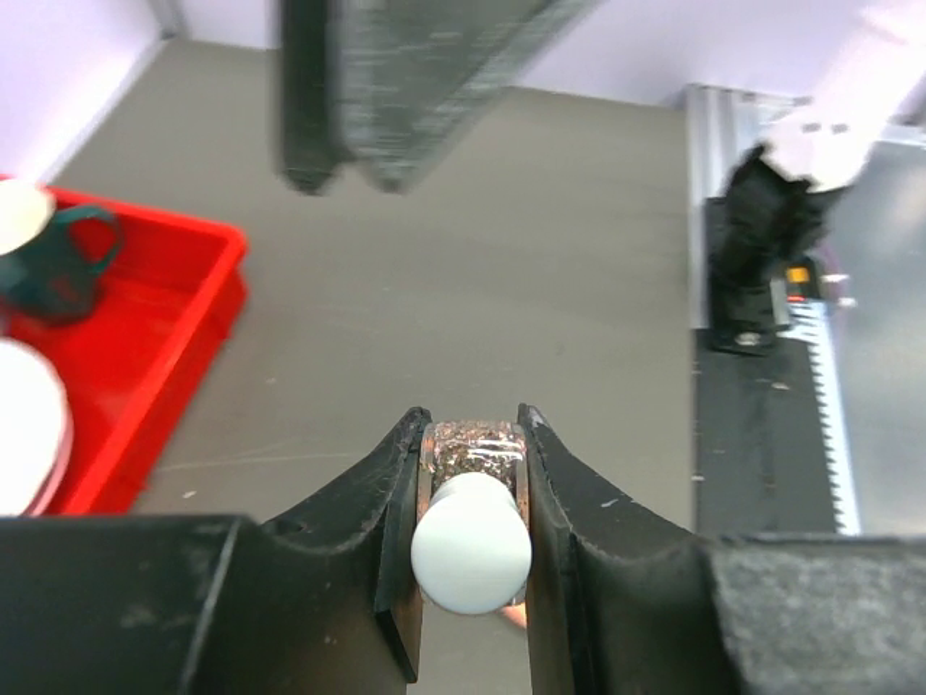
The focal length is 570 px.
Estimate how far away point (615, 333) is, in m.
0.540
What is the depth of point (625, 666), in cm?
5.5
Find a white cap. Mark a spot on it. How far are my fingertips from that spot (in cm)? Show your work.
Where the fingertips would meet: at (473, 421), depth: about 14.9 cm
White cap: at (470, 543), depth: about 7.8 cm
Ahead = object depth - fingertip depth = 7.8 - 14.9 = -7.1 cm
Right of the fingertips: about -0.1 cm
Down from the fingertips: about 0.8 cm
Distance = sqrt(ahead^2 + right^2 + down^2) = sqrt((-7.1)^2 + (-0.1)^2 + 0.8^2) = 7.1 cm
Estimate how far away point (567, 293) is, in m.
0.563
